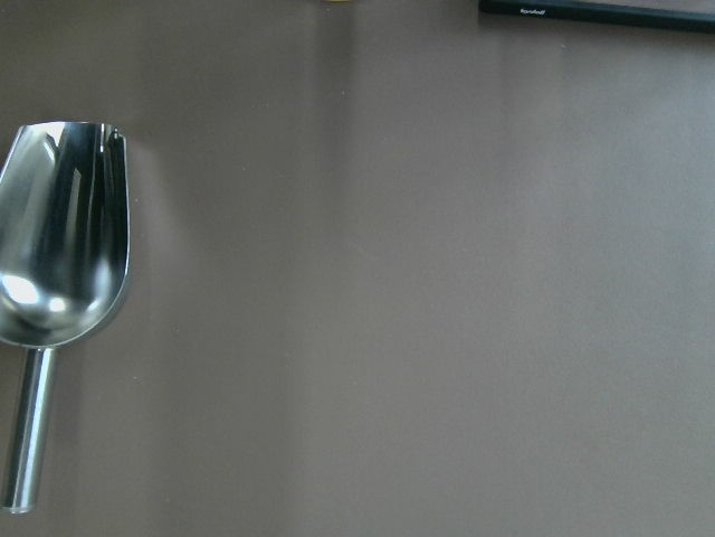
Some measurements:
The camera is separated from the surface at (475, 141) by 0.34 m.
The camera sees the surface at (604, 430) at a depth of 0.34 m.
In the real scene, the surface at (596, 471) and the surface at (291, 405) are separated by 0.21 m, point to point.
